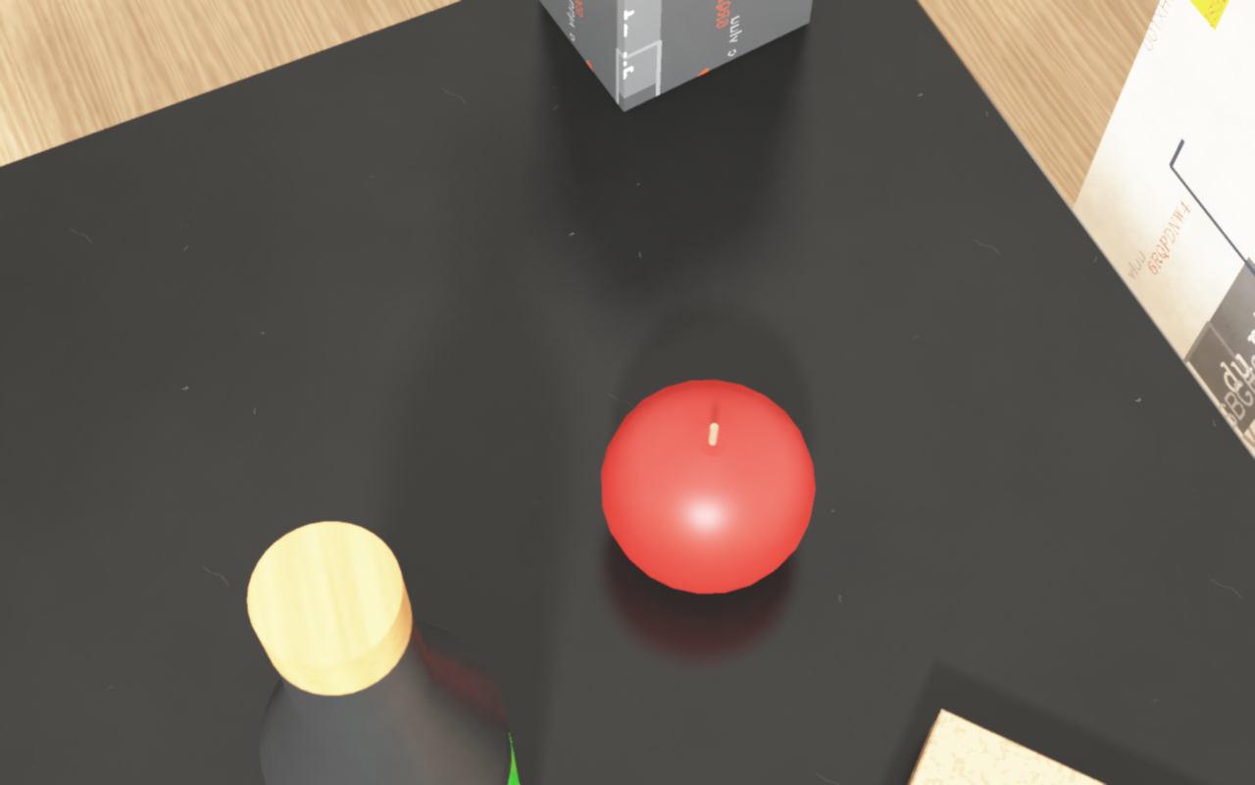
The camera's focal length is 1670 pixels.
**Need the closer of point (943, 769) and the bottle at (367, 673) to the camera.**
the bottle at (367, 673)

**Estimate how far from the lens point (572, 300) is. Give it in centimetres.**
62.7 centimetres

**Camera distance of point (350, 625) (centimetres)?**
32.1 centimetres

**depth check: point (996, 737) vs point (627, 395), which is farther**
point (627, 395)

**How far is point (627, 395) located from the bottle at (367, 673) (centimetres)?**
29.0 centimetres

